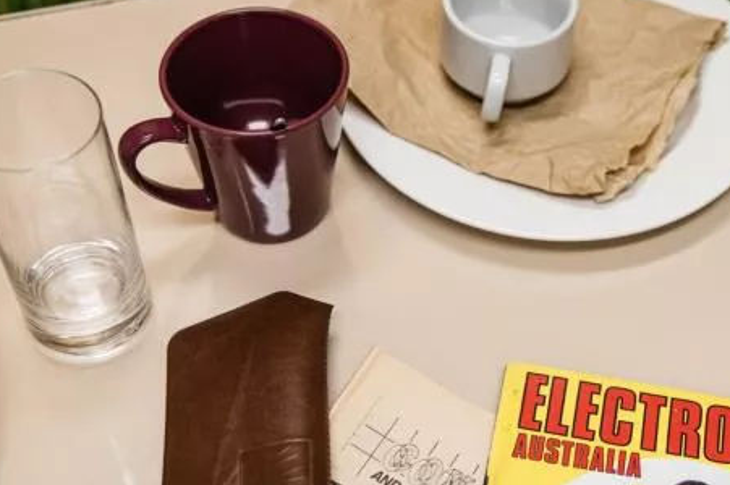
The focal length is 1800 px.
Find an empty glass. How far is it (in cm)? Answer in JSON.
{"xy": [55, 209], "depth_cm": 86.8}
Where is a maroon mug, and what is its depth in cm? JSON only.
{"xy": [251, 120], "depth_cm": 93.3}
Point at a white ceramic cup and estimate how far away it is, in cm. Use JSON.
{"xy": [507, 28], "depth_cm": 100.1}
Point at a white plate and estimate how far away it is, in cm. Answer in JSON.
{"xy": [685, 159], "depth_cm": 95.4}
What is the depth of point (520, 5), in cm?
99.8
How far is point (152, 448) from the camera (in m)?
0.842
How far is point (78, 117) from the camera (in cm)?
86.6
